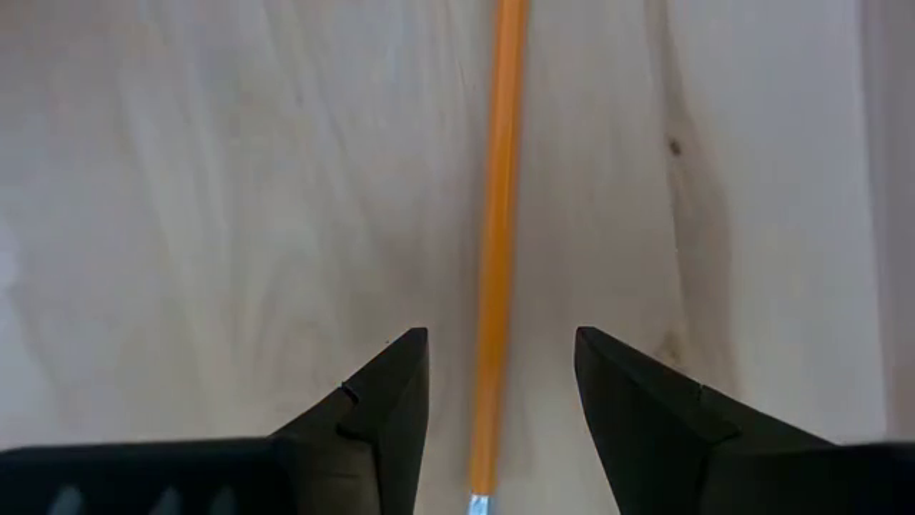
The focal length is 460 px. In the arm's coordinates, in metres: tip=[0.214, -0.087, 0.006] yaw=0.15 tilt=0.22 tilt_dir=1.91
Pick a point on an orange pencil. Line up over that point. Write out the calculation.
Orange pencil: at (503, 233)
Spot straight below the gripper: (500, 318)
Offset right in the image ≈ 0.001 m
Offset up in the image ≈ 0.024 m
Image right, in the arm's axes = (cos(yaw), sin(yaw)) = (cos(0.15), sin(0.15)) = (0.989, 0.149)
Image up, in the arm's axes = (-sin(yaw), cos(yaw)) = (-0.149, 0.989)
Move = offset right × image right + offset up × image up = 0.001 × (0.989, 0.149) + 0.024 × (-0.149, 0.989) = (-0.003, 0.024) m
Goal = tip + move = (0.214, -0.087) + (-0.003, 0.024) = (0.211, -0.063) m
Length of the move = √((-0.003)² + 0.024²) = 0.024 m
Lined up before moving (within 0.02 m)? 0.024 ≥ 0.02, so no
